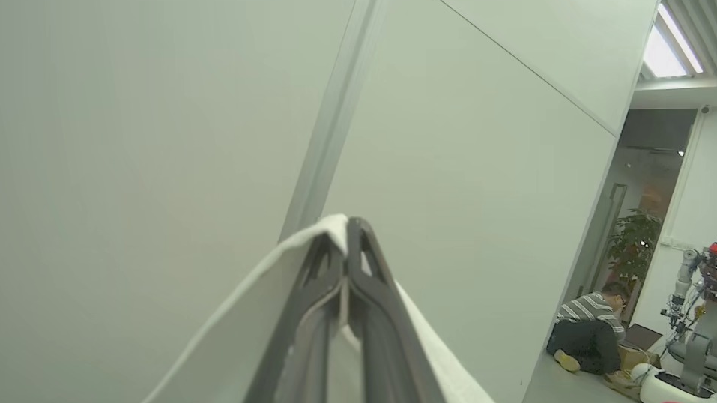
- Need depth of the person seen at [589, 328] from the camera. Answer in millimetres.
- approximately 2607 mm
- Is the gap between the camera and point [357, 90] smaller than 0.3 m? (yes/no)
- no
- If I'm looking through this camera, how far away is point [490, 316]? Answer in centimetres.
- approximately 91 cm
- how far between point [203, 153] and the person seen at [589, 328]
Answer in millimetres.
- approximately 2949 mm
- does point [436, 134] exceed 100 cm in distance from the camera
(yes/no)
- no
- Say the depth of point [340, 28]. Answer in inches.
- approximately 22 in
